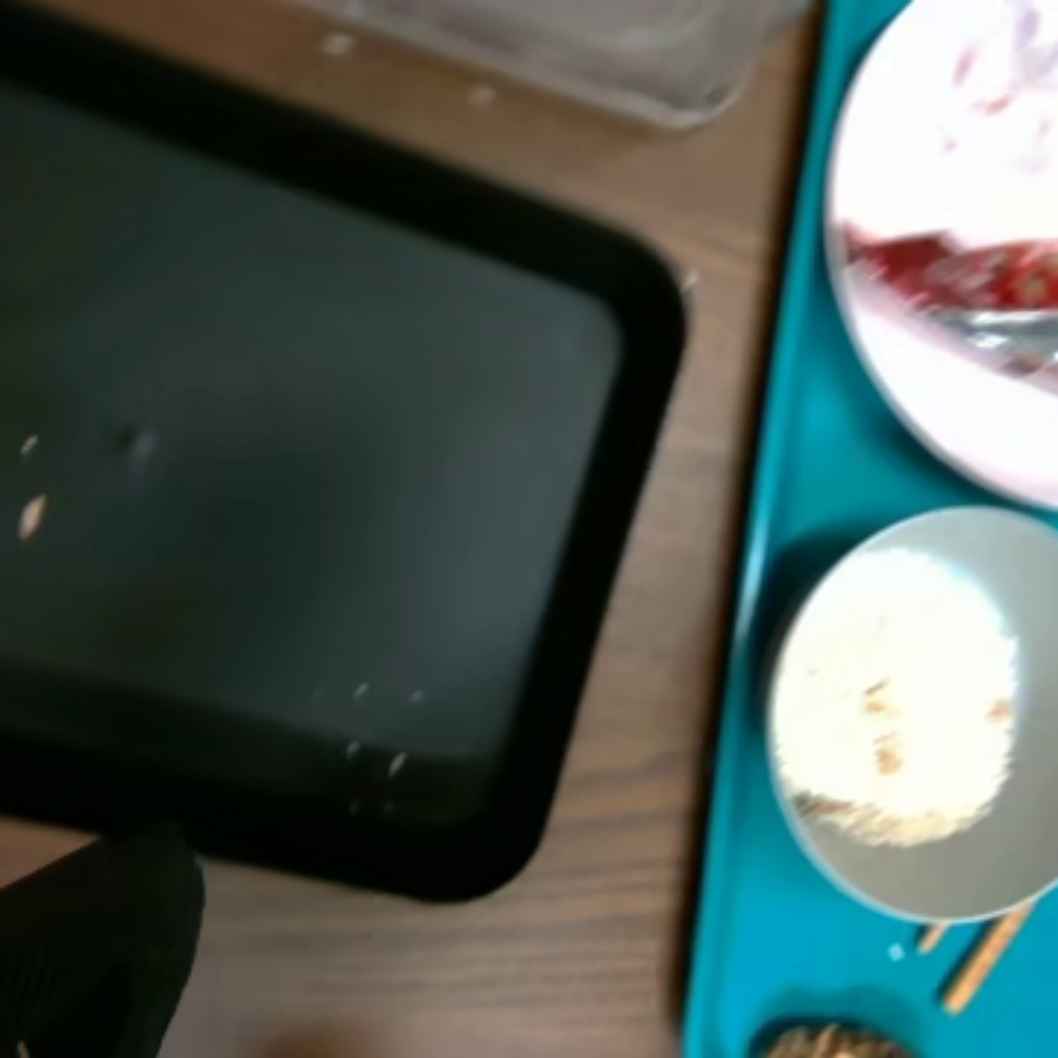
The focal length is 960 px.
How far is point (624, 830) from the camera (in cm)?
30.0
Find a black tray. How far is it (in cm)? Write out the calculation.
Pixel: (104, 292)
Opposite edges: (72, 823), (219, 85)
Size in the image = sqrt((219 - 72)^2 + (823 - 85)^2) = 752 px
Physical size: about 18.8 cm
Distance = focal length * physical size / size in the image = 960 * 18.8 / 752 = 24.0 cm
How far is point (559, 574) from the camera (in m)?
0.29
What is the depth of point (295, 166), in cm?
26.1
